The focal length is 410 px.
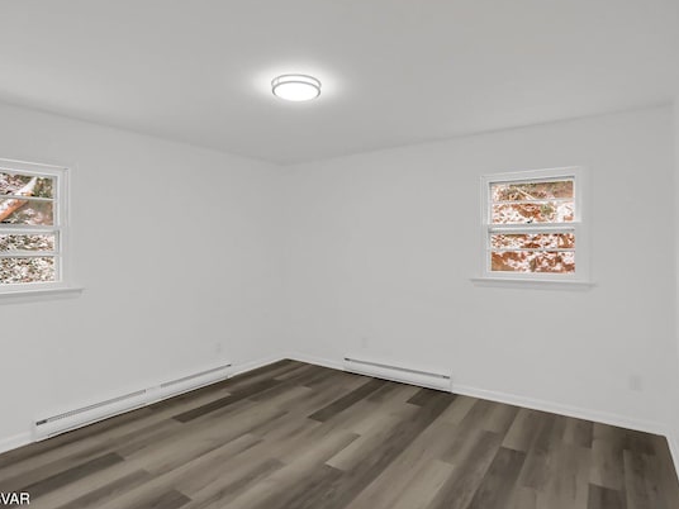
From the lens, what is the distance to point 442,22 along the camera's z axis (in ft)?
6.47

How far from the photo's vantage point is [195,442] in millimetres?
3146

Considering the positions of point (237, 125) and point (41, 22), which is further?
point (237, 125)

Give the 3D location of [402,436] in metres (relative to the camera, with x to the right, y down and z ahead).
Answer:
(0.50, 1.45, 3.29)

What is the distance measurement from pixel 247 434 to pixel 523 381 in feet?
8.39

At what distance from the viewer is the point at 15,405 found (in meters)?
3.07

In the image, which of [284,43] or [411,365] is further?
[411,365]

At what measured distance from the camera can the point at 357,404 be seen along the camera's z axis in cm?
396

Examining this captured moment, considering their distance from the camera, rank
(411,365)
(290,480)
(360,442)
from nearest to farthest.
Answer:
(290,480) < (360,442) < (411,365)

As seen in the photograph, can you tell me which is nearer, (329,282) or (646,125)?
(646,125)

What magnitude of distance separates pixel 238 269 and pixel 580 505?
153 inches

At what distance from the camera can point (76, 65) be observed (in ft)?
7.92

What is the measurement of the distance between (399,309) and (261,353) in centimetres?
190

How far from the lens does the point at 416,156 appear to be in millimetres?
4466

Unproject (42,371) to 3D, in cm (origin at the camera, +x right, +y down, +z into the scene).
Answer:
(-236, 93, 322)

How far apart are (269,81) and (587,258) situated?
298cm

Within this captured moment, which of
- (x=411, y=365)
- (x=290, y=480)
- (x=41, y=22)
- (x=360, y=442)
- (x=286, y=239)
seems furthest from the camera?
(x=286, y=239)

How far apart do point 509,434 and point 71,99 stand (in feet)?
13.9

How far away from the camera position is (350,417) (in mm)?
3669

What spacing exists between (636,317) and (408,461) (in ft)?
7.24

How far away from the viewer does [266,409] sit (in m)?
3.81

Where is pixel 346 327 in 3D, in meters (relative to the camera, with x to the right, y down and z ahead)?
(0.08, 0.90, 5.08)

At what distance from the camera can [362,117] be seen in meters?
3.48
